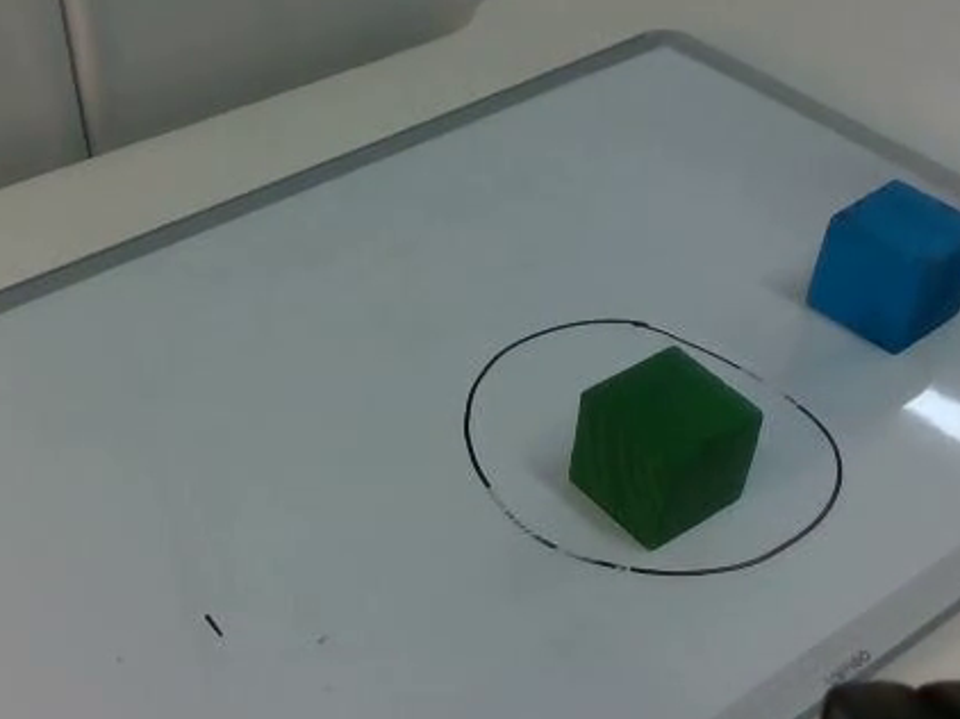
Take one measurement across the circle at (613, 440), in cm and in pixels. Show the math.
Real size ≈ 15.2 cm
Edge pixels: (476, 379), (812, 530)
Size in pixels = √((812 − 476)² + (530 − 379)²) = 368 px
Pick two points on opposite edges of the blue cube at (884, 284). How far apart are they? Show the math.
Real size ≈ 6.5 cm
Edge pixels: (860, 335), (929, 196)
Size in pixels = √((929 − 860)² + (335 − 196)²) = 155 px
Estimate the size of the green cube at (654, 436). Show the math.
Real size ≈ 6.9 cm
Edge pixels: (597, 385), (728, 502)
Size in pixels = √((728 − 597)² + (502 − 385)²) = 176 px
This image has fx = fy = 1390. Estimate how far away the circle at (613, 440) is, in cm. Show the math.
Distance = focal length × real size ÷ size in pixels = 1390 × 15.2 ÷ 368 = 57.4 cm
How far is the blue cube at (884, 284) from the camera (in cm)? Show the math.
Distance = focal length × real size ÷ size in pixels = 1390 × 6.5 ÷ 155 = 58.3 cm
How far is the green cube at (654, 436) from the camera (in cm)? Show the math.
Distance = focal length × real size ÷ size in pixels = 1390 × 6.9 ÷ 176 = 54.5 cm
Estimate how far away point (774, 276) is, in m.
0.658
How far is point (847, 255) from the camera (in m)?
0.606
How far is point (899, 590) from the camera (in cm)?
51.4
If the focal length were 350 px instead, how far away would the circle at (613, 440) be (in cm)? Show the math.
Distance = focal length × real size ÷ size in pixels = 350 × 15.2 ÷ 368 = 14.5 cm
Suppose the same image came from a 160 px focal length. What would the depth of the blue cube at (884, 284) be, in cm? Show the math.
Distance = focal length × real size ÷ size in pixels = 160 × 6.5 ÷ 155 = 6.7 cm
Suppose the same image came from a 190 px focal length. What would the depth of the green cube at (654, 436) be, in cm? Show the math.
Distance = focal length × real size ÷ size in pixels = 190 × 6.9 ÷ 176 = 7.4 cm
